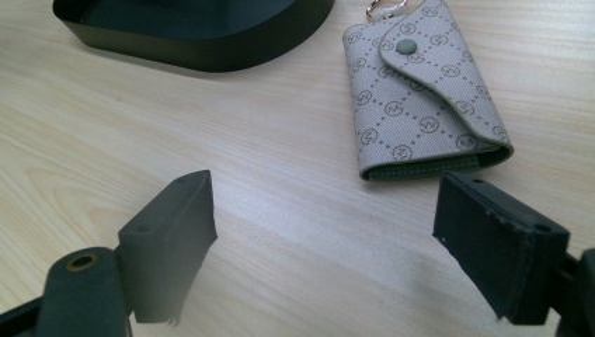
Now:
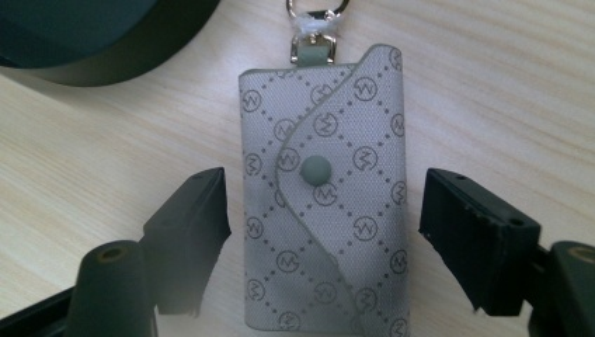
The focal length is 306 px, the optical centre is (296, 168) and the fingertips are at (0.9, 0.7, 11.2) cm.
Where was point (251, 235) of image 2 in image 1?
[362, 103]
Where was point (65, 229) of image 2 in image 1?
[206, 152]
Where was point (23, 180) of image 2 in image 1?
[179, 126]
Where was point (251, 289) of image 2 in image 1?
[365, 138]
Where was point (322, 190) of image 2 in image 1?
[413, 56]
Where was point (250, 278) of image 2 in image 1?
[365, 130]
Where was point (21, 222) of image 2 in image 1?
[171, 152]
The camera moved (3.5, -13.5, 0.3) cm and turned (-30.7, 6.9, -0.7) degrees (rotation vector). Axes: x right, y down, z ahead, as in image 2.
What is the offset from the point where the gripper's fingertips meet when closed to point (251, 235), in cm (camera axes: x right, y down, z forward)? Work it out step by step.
In image 1: (362, 103)
Lens distortion: small
Corrected for the turn = (362, 103) rotated by (30.7, -6.9, 0.7) degrees = (341, -109)
Parallax in y = -109 - 235 = -344 px
Pixels from centre = -109 - 168 = -277 px
Depth = (focal length * move down - pixels from centre * move ahead) / parallax = (306 * (-13.5) - (-277) * 0.3) / (-344) = (-4131 - (-83.1)) / (-344) = -4047.9 / (-344) = 11.8 cm
Right of the camera = (x - centre x) * depth / focal length = (251 - 296) * 11.8 / 306 = -1.7 cm
Down from the camera = (y - centre y) * depth / focal length = (235 - 168) * 11.8 / 306 = 2.6 cm
From the fingertips = (right, down, depth) - fingertips = (-1.7, 2.6, 11.8) - (0.9, 0.7, 11.2) = (-2.6, 1.9, 0.6) cm
Would closing now pinch that exact spot? no
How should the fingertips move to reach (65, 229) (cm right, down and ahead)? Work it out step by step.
In image 1: (206, 152)
Lens distortion: small
Corrected for the turn = (206, 152) rotated by (30.7, -6.9, 0.7) degrees = (141, -44)
Parallax in y = -44 - 229 = -273 px
Pixels from centre = -44 - 168 = -212 px
Depth = (focal length * move down - pixels from centre * move ahead) / parallax = (306 * (-13.5) - (-212) * 0.3) / (-273) = (-4131 - (-63.6)) / (-273) = -4067.4 / (-273) = 14.9 cm
Right of the camera: about -11.4 cm
Down from the camera: about 3.0 cm
From the fingertips = (right, down, depth) - fingertips = (-11.4, 3.0, 14.9) - (0.9, 0.7, 11.2) = (-12.3, 2.3, 3.7) cm
Would closing now pinch that exact spot? no
